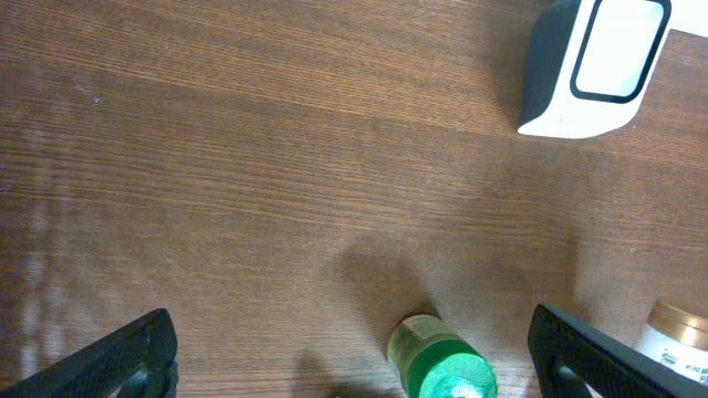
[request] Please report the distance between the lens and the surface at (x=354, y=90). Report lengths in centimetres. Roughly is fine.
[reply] About 33 cm.
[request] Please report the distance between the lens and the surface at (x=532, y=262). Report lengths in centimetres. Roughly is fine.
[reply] About 38 cm.
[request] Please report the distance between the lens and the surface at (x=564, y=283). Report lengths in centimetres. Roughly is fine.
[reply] About 38 cm.
